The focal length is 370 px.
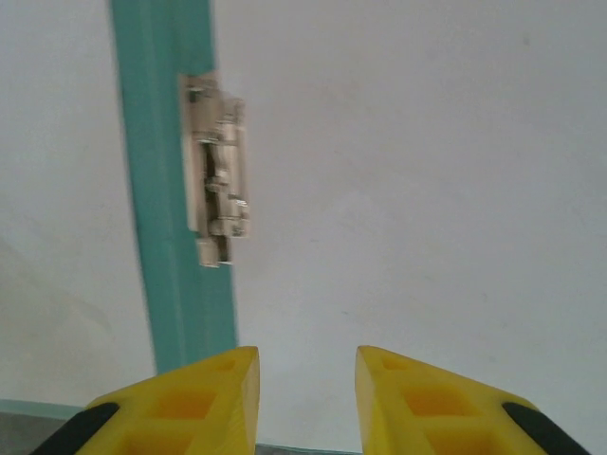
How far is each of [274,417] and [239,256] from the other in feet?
0.307

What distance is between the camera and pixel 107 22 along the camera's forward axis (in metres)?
0.197

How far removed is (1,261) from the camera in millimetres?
239

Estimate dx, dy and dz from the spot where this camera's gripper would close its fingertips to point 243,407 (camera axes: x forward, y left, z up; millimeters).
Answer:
(-22, 13, 0)

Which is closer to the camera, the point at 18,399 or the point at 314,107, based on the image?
the point at 314,107

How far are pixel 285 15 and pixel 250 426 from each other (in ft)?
0.565

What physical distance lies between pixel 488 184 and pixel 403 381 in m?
0.123

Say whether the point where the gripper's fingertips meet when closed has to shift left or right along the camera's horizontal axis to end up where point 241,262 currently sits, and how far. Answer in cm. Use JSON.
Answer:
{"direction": "left", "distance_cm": 3.6}

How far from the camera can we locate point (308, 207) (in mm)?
185

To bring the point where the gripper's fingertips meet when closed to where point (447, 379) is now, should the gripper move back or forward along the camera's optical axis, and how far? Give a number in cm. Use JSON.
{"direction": "back", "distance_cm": 2.2}

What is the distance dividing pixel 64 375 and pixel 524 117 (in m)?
0.302

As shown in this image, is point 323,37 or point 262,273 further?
point 262,273

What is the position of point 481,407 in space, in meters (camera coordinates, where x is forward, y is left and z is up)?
(0.062, -0.029, -0.031)

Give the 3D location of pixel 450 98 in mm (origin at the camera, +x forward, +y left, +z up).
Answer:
(164, -64, 56)

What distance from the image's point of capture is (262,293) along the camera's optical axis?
19.8cm

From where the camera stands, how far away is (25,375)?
0.248m

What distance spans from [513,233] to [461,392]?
4.74 inches

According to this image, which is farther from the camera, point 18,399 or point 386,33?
point 18,399

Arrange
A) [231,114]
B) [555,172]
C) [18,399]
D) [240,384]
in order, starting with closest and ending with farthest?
[240,384] < [555,172] < [231,114] < [18,399]

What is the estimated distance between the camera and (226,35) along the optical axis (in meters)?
0.183

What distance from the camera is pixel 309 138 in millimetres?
181

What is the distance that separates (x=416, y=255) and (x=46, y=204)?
0.218 metres

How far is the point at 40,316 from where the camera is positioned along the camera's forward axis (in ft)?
0.779

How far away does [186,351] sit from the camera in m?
0.214

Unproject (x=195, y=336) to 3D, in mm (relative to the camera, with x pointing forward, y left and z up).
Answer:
(211, 64, -64)

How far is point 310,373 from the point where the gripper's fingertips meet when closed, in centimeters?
11.4

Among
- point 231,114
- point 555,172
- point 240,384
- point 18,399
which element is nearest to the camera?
point 240,384
